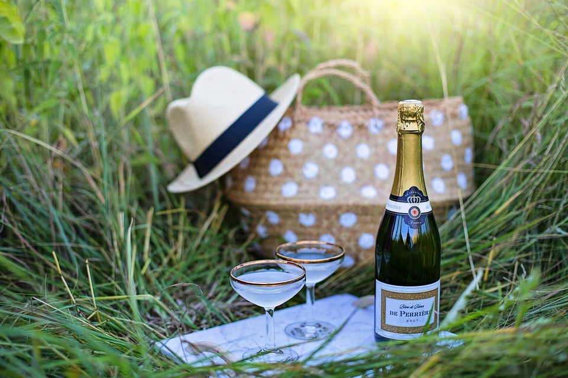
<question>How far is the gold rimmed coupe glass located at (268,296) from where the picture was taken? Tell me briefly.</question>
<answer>1.06m from the camera.</answer>
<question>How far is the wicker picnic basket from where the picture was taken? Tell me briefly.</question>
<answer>1.36m from the camera.</answer>
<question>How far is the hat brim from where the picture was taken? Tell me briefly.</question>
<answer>1.37m from the camera.</answer>
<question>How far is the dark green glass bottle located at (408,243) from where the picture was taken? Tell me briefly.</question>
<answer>1.15m from the camera.</answer>
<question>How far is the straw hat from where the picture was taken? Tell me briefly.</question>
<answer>1.38m from the camera.</answer>
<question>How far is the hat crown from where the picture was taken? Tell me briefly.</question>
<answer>1.38m from the camera.</answer>
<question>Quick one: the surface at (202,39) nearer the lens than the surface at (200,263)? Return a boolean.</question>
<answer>False</answer>
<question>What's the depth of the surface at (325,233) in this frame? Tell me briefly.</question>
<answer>About 1.38m from the camera.</answer>
